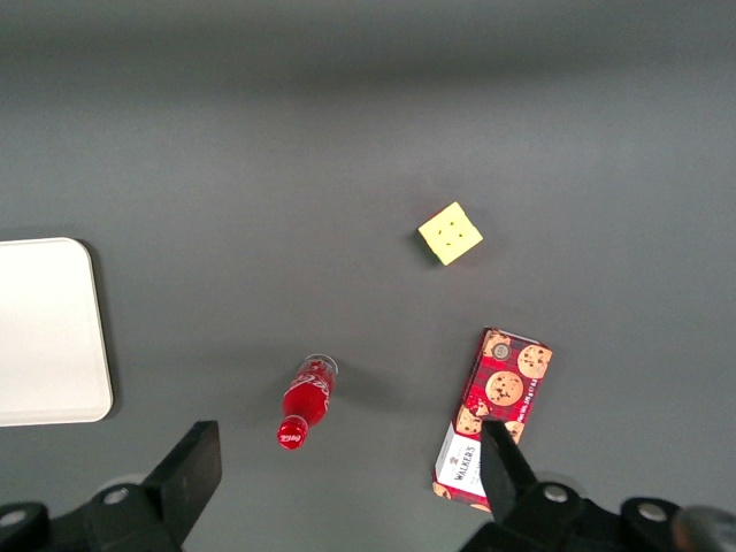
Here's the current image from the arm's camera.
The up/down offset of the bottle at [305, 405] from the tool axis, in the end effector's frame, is 5.1 inches down.
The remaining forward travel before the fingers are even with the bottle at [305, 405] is 12.5 inches.
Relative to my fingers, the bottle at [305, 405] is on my left.
